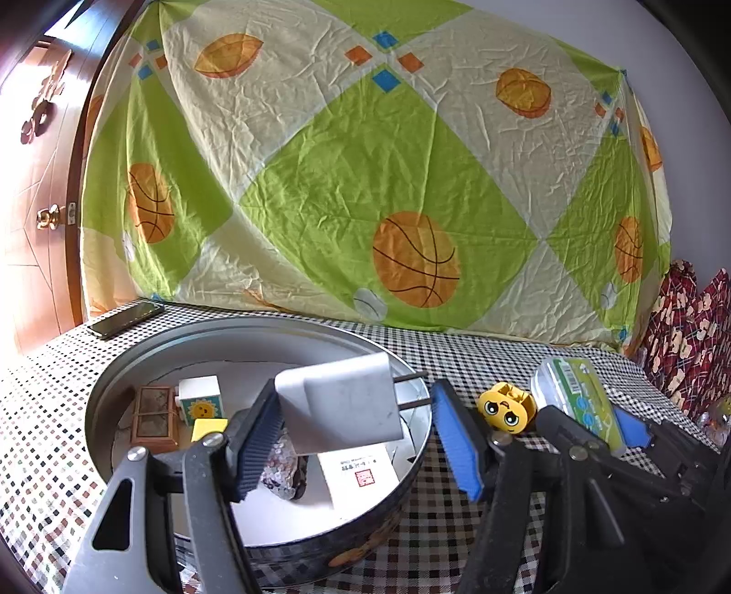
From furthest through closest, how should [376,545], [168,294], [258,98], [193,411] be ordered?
[168,294], [258,98], [193,411], [376,545]

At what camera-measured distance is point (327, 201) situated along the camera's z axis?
41.6 centimetres

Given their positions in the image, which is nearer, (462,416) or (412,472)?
(462,416)

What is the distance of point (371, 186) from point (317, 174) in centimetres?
8.7

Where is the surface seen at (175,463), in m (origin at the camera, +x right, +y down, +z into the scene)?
(-0.056, 0.047, 0.063)

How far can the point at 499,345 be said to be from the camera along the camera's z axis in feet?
1.592

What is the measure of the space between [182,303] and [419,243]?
0.471 m

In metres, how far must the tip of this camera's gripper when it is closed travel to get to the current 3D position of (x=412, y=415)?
0.125

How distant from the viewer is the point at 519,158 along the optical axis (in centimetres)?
38.4

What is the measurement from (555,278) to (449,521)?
495 millimetres

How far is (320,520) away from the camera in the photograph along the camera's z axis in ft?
0.478

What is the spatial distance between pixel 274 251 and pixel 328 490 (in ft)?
1.288

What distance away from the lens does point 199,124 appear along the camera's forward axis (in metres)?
0.360

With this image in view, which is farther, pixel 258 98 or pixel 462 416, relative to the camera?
pixel 258 98

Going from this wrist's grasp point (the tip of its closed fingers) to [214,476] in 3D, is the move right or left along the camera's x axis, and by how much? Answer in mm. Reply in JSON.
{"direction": "left", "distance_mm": 36}

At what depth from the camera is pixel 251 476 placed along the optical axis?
0.228 feet

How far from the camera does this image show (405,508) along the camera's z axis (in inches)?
6.39

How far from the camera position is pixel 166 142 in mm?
369

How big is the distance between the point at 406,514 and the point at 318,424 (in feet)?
0.413

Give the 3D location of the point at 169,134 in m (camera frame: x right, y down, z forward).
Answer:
(-0.363, -0.343, 0.365)

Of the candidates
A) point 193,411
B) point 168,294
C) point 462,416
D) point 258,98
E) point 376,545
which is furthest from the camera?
point 168,294

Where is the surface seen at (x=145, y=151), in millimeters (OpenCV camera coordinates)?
(-417, -318, 361)

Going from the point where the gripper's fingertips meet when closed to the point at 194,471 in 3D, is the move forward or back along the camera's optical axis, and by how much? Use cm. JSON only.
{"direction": "back", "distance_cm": 7.5}

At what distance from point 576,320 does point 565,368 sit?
49.3 centimetres

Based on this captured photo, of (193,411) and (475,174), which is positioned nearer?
(193,411)

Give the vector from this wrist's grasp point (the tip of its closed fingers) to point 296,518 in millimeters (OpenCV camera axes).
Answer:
(-39, 101, 13)

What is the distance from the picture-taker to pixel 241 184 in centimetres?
41.0
